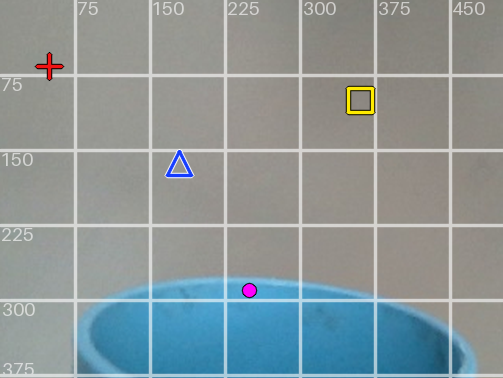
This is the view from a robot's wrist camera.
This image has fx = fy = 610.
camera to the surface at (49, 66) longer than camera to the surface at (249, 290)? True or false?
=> True.
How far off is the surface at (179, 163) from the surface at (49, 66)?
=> 11.0 cm.
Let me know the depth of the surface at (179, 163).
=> 45.4 cm.
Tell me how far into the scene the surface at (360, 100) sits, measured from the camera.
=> 45.3 cm.
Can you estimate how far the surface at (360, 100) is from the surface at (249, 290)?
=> 33.0 cm.
